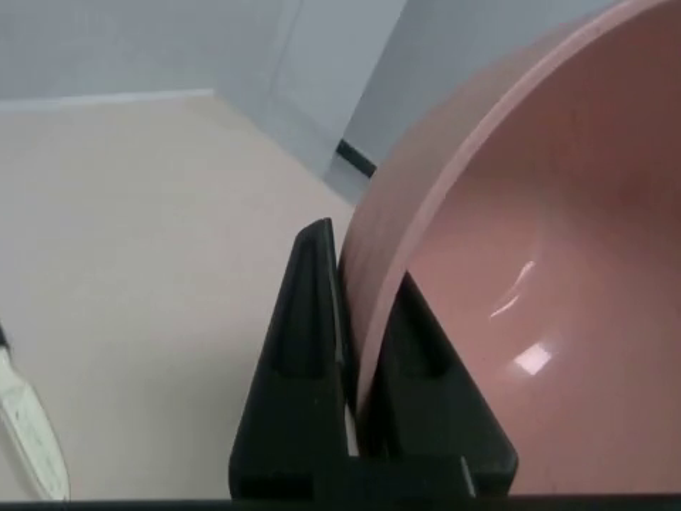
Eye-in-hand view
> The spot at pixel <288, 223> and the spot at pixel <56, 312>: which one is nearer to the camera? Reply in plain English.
For the spot at pixel <288, 223> versus the spot at pixel <56, 312>, closer to the camera is the spot at pixel <56, 312>.
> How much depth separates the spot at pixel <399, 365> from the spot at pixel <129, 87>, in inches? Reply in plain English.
The camera's distance to the spot at pixel <129, 87> is greater than its distance to the spot at pixel <399, 365> by 27.2 in.
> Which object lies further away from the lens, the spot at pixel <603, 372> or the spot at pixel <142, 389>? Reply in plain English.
Comparing how far the spot at pixel <603, 372> and the spot at pixel <142, 389> are from the camera, the farther is the spot at pixel <142, 389>.
